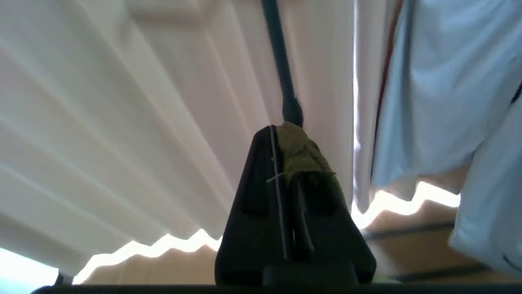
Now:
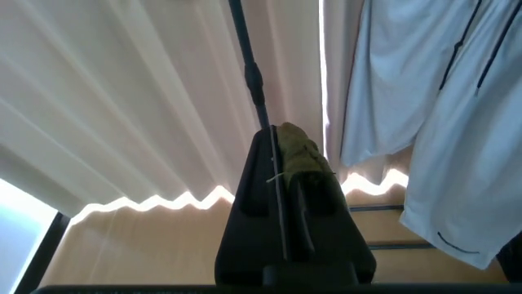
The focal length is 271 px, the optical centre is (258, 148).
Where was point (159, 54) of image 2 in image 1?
[170, 93]
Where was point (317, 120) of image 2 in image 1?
[347, 145]
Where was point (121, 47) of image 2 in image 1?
[124, 90]
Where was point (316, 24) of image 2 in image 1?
[347, 43]
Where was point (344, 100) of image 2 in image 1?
[376, 119]
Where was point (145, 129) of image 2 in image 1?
[155, 174]
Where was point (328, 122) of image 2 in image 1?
[358, 146]
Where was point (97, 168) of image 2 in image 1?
[102, 220]
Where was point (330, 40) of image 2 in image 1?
[364, 58]
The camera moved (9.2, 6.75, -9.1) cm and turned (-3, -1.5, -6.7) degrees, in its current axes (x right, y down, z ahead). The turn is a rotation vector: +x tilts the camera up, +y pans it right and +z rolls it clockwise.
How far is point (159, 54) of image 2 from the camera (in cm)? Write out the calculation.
In image 1: (170, 93)
Lens distortion: small
Without the rotation = (170, 93) rotated by (3, 1.5, 6.7) degrees = (185, 69)
Parallax in x = 185 - 159 = 26 px
Pixels from centre = 185 - 258 = -73 px
Depth = (focal length * move right - pixels from centre * move ahead) / parallax = (271 * 9.2 - (-73) * (-9.1)) / 26 = (2493.2 - 664.3) / 26 = 1828.9 / 26 = 70.3 cm
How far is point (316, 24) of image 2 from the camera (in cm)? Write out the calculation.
In image 1: (347, 43)
Lens distortion: small
Without the rotation = (347, 43) rotated by (3, 1.5, 6.7) degrees = (370, 37)
Parallax in x = 370 - 316 = 54 px
Pixels from centre = 370 - 258 = 112 px
Depth = (focal length * move right - pixels from centre * move ahead) / parallax = (271 * 9.2 - 112 * (-9.1)) / 54 = (2493.2 - (-1019.2)) / 54 = 3512.4 / 54 = 65.0 cm
